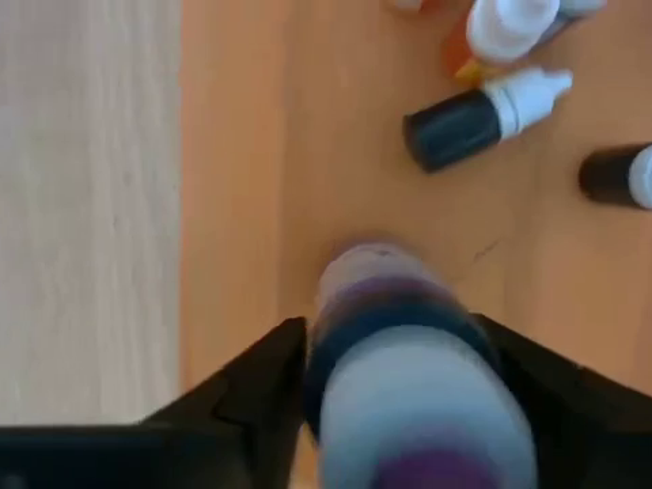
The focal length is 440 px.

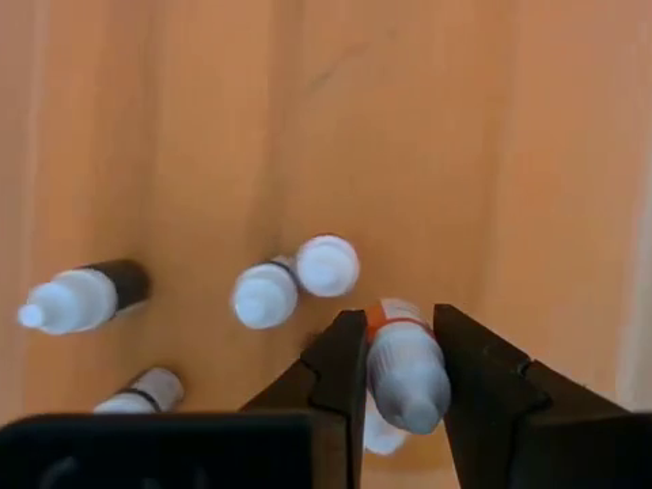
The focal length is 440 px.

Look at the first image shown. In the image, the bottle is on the right.
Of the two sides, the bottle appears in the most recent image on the left.
